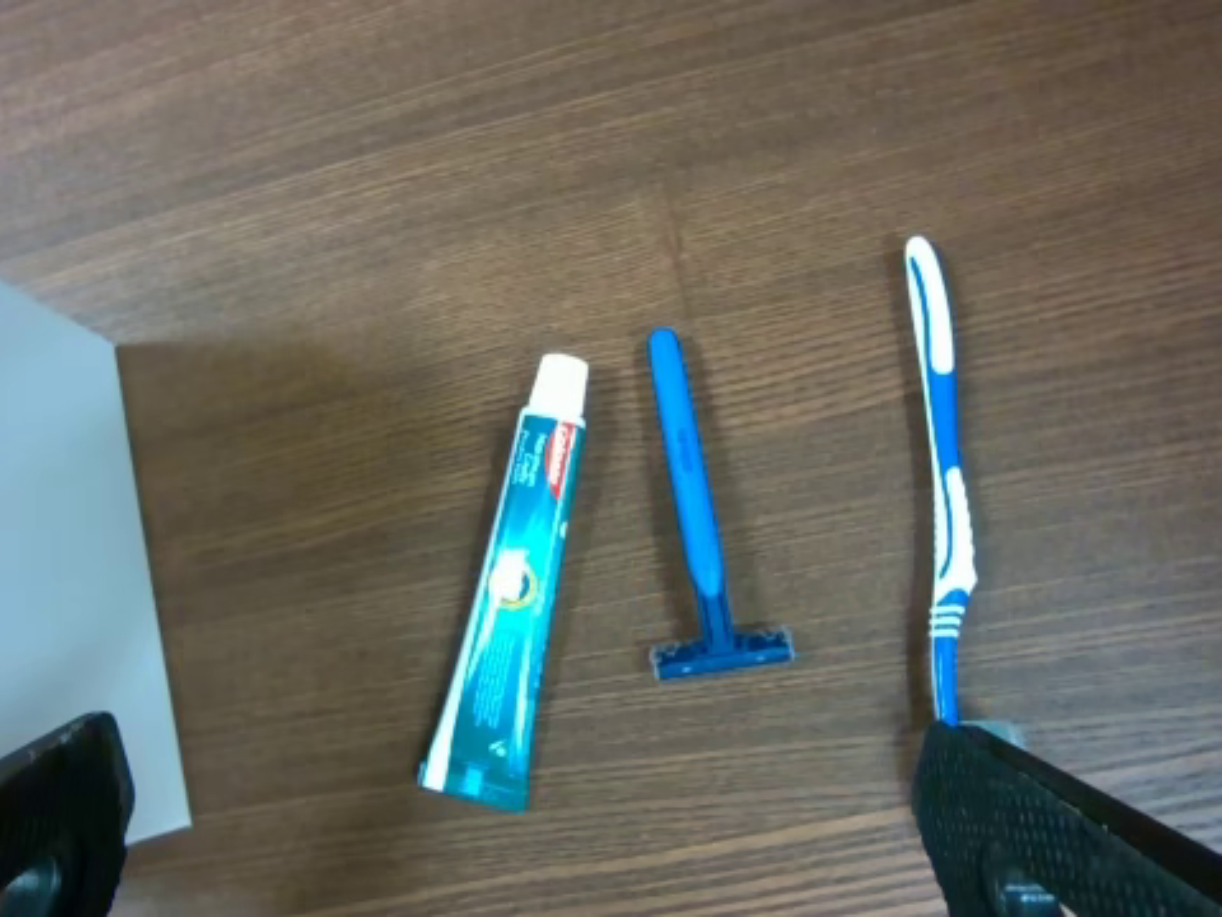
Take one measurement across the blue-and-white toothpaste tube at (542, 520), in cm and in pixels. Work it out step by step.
Real size ≈ 14.2 cm
Endpoints: (470, 797), (584, 364)
Apparent size = sqrt((584 - 470)^2 + (797 - 364)^2) = 448 px
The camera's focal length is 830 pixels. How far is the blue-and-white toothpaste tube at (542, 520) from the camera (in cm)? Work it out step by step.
Distance = focal length * real size / apparent size = 830 * 14.2 / 448 = 26.3 cm
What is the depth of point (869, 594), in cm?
25.7
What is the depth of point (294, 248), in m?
0.324
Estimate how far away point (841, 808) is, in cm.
24.4
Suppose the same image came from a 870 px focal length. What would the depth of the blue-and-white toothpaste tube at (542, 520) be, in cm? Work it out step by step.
Distance = focal length * real size / apparent size = 870 * 14.2 / 448 = 27.6 cm
